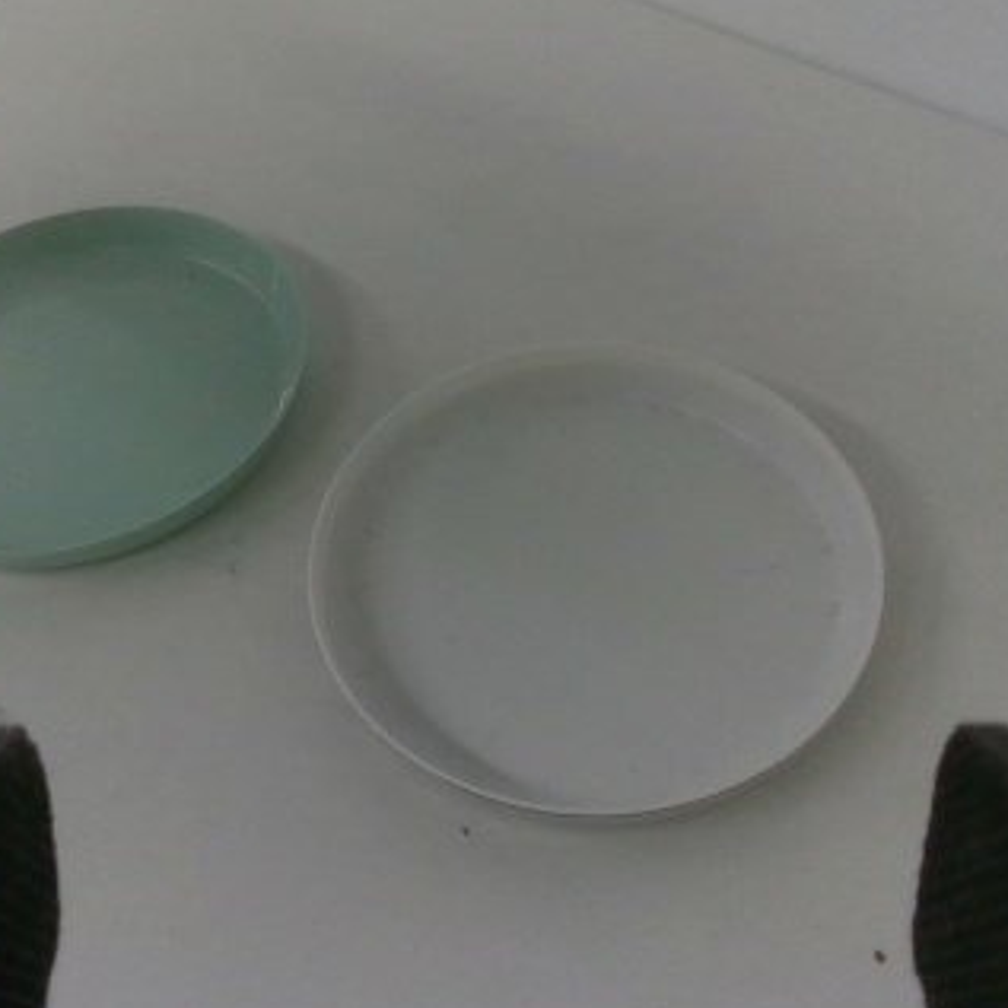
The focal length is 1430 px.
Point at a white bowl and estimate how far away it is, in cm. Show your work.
Pixel: (599, 573)
Edge pixels: (310, 585), (882, 585)
Apparent size = 882 - 310 = 572 px
True size ~ 18.8 cm
Distance = focal length * true size / apparent size = 1430 * 18.8 / 572 = 47.0 cm
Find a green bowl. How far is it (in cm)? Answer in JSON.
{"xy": [74, 386], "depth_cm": 58.4}
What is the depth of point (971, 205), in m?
0.607
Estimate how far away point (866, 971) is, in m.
0.400
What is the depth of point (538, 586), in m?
0.492
